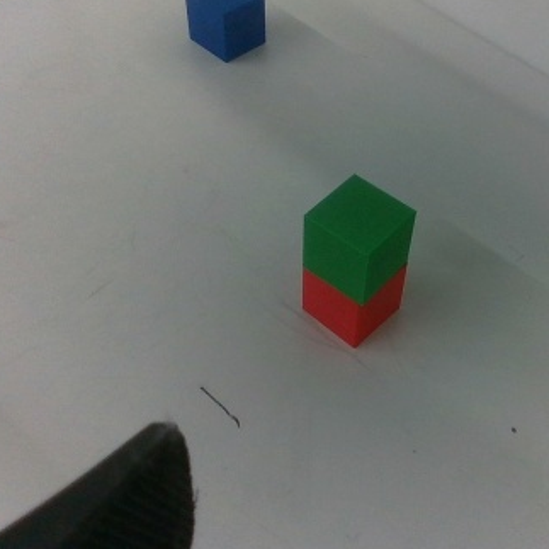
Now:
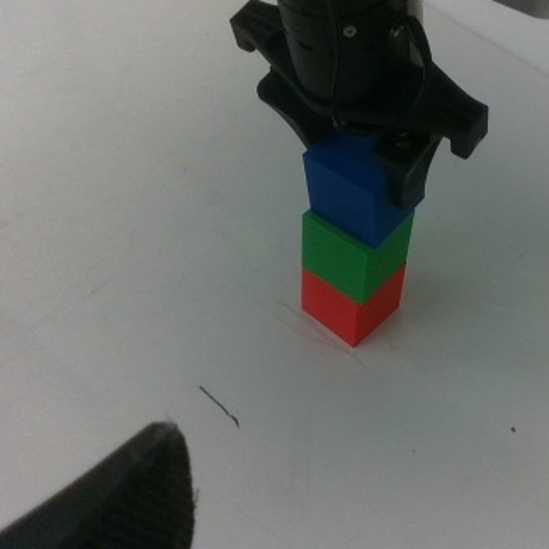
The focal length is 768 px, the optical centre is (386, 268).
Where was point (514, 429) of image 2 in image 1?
[514, 429]
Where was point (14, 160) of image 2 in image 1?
[15, 161]
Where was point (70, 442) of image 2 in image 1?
[71, 443]
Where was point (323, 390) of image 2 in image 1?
[324, 390]
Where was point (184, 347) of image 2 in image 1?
[185, 348]
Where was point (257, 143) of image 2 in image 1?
[258, 144]
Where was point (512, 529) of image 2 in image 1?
[513, 529]
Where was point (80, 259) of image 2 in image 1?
[81, 259]
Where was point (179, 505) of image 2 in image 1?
on the gripper
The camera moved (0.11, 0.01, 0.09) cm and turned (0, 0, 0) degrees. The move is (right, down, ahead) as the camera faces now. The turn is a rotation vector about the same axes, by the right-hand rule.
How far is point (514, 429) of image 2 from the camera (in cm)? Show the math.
Match in image 1: (514, 429)
Lens distortion: small
Corrected for the turn = (514, 429) rotated by (0, 0, 0) degrees = (514, 429)
Parallax in x = 514 − 514 = 0 px, too small to triangulate
Depth by eye ≈ 50.3 cm
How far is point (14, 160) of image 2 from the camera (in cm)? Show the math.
Match in image 1: (15, 161)
Lens distortion: small
Corrected for the turn = (15, 161) rotated by (0, 0, 0) degrees = (15, 161)
Parallax in x = 15 − 14 = 1 px, too small to triangulate
Depth by eye ≈ 59.5 cm
